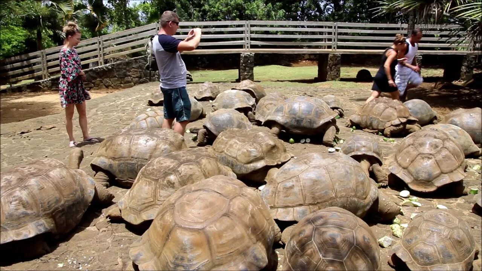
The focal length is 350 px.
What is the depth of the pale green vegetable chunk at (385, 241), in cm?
373.4
